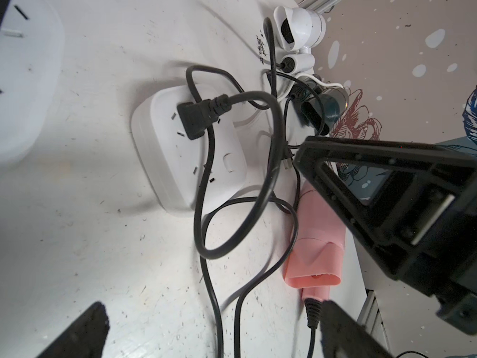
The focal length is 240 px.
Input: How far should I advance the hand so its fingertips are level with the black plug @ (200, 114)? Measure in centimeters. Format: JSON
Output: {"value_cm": 12.4}
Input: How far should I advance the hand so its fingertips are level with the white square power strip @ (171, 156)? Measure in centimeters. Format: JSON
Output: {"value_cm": 9.9}
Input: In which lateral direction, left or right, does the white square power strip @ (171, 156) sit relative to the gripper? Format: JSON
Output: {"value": "left"}
